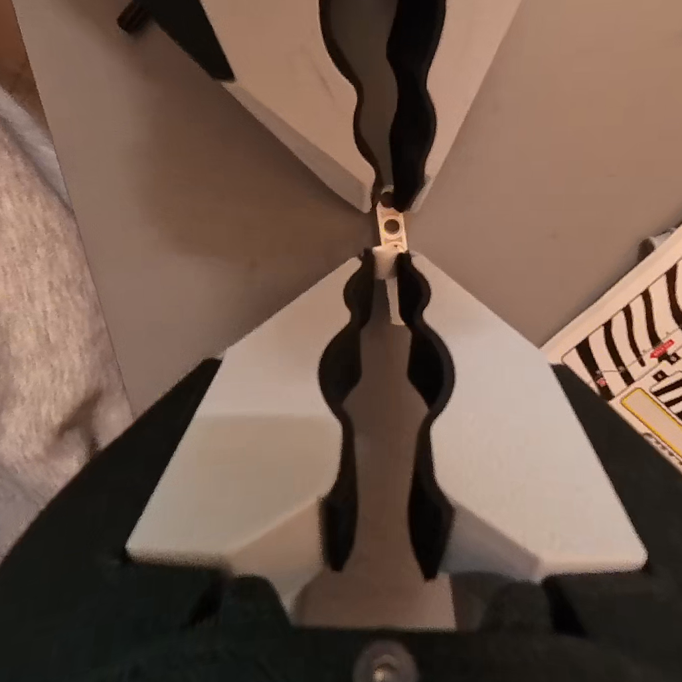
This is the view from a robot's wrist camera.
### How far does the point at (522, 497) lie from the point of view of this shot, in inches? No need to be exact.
3 inches.

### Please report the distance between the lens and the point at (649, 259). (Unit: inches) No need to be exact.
6 inches.

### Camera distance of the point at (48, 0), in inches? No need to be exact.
Around 6 inches.

